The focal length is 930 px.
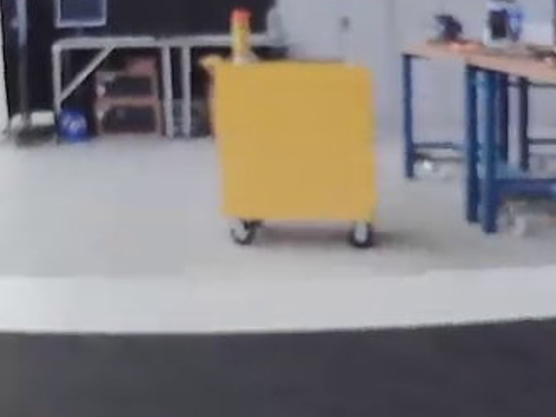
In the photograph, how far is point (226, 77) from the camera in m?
4.220

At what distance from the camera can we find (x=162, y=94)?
7.537 meters

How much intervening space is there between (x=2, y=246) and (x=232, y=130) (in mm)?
1222

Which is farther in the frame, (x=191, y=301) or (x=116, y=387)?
(x=191, y=301)

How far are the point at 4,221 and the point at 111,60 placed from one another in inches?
124.84

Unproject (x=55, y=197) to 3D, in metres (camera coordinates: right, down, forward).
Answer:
(-1.289, -0.057, 5.238)

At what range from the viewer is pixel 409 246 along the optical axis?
4.394 meters

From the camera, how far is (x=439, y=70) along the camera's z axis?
23.194 feet

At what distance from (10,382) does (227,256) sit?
339.3 cm

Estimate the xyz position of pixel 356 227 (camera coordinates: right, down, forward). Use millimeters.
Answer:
(372, 92, 4379)

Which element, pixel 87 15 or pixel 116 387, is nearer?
pixel 116 387

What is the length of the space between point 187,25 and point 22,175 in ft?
7.858

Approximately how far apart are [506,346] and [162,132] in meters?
6.877

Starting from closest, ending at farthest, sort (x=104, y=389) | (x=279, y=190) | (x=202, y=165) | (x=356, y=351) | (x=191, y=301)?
(x=104, y=389), (x=356, y=351), (x=191, y=301), (x=279, y=190), (x=202, y=165)

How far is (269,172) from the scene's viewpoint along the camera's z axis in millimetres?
4294

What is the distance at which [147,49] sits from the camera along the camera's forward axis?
295.84 inches

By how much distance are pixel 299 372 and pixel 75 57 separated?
7046mm

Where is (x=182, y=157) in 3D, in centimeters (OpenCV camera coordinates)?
(-67.5, -36.0, 653.6)

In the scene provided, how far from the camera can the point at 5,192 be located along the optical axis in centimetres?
534.7

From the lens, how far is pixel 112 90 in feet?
24.799

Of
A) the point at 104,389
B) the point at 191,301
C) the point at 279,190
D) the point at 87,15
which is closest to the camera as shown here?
the point at 104,389

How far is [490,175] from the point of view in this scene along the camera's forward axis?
15.420 feet

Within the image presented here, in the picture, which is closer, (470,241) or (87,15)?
(470,241)
